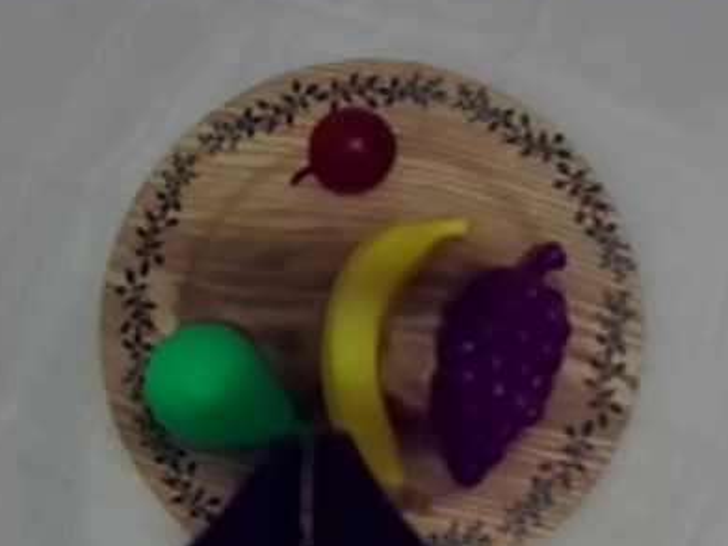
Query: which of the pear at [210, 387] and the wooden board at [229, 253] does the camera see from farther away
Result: My answer is the wooden board.
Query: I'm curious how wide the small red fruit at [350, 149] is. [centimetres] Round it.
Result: It measures about 5 centimetres.
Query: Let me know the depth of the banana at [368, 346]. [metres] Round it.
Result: 0.36 metres from the camera.
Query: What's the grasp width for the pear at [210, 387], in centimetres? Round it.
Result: Something like 6 centimetres.
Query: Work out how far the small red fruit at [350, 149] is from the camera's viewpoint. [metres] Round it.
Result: About 0.37 metres from the camera.
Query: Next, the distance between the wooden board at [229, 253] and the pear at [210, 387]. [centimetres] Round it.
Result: Around 9 centimetres, point to point.
